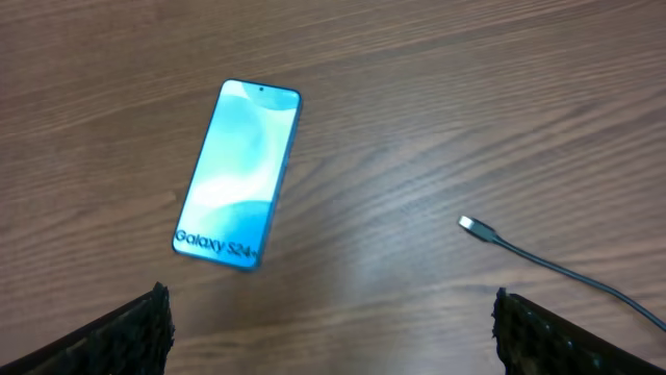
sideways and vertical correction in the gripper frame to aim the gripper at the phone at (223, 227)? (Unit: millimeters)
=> Move 89 mm to the left and 77 mm down.
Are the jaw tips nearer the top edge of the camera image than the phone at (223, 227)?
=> No.
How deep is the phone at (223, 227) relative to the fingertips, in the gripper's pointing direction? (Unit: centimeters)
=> 16.1 cm forward.
